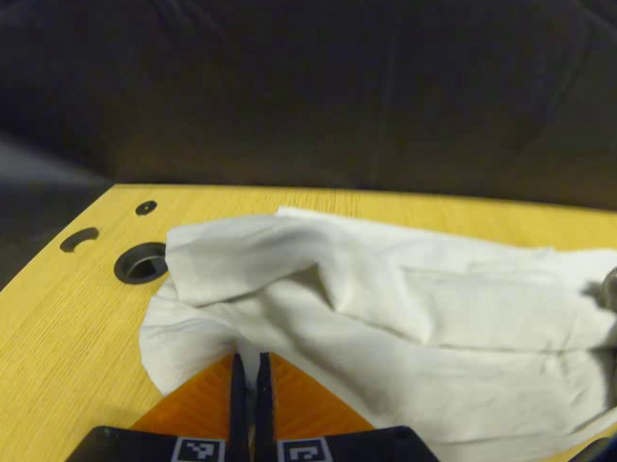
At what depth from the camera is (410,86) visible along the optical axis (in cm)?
17.7

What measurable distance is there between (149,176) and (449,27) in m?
0.31

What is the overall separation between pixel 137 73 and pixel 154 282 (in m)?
0.18

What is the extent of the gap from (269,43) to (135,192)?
0.24m

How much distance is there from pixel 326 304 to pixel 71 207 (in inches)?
13.48

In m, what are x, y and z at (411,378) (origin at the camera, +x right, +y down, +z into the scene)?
(0.056, 0.084, 0.133)

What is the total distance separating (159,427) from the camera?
0.07 metres

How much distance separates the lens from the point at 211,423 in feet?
0.25

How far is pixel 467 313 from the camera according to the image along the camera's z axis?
0.545 ft

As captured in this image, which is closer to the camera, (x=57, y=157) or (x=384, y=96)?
(x=384, y=96)

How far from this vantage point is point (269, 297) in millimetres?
176

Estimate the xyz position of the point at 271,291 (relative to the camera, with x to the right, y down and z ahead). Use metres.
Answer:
(-0.021, 0.041, 0.178)

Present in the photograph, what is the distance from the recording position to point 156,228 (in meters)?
0.25

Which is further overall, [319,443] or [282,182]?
[282,182]

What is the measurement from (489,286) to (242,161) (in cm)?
23.1

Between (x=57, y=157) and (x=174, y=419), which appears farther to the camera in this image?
(x=57, y=157)

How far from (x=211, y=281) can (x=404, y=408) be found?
5.44 inches

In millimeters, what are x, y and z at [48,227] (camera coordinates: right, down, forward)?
(-340, -3, 295)

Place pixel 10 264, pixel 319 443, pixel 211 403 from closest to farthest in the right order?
pixel 319 443 → pixel 211 403 → pixel 10 264

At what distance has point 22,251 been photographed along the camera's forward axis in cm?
29.5

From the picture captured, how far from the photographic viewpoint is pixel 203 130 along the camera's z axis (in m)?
0.23

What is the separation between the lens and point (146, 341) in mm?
143

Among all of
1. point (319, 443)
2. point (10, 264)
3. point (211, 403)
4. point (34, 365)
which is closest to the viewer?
point (319, 443)
